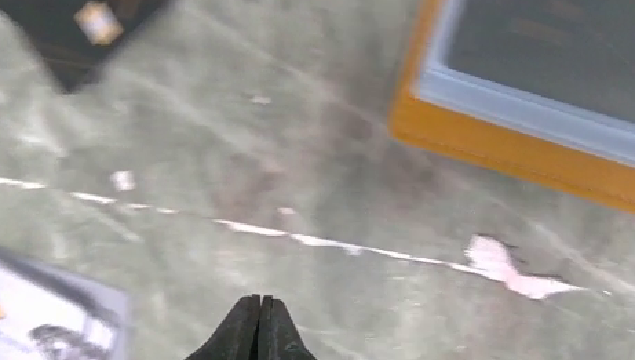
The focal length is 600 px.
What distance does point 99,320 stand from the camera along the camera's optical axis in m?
0.22

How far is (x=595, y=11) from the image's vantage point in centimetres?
14.9

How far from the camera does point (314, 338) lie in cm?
20.6

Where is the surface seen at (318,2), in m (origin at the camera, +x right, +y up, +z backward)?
(0.000, 0.050, -0.176)

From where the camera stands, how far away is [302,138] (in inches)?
7.41

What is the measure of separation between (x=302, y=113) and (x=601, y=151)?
0.274 feet

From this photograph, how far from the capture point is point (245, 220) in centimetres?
20.1

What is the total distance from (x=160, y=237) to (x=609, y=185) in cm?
14.4

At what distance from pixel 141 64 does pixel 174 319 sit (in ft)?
0.31

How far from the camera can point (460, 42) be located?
0.521ft

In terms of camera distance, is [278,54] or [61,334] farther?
[61,334]

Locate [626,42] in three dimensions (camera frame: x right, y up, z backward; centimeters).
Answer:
(7.3, 3.2, -14.9)

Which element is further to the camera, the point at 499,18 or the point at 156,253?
the point at 156,253

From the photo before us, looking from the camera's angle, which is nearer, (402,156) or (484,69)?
(484,69)

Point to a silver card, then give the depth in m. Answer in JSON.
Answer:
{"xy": [14, 313], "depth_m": 0.229}

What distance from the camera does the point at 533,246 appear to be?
0.585ft

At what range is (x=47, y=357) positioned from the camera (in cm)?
23.1

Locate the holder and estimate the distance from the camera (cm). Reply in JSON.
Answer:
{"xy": [586, 153], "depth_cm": 15.9}

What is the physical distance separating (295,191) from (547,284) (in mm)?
82
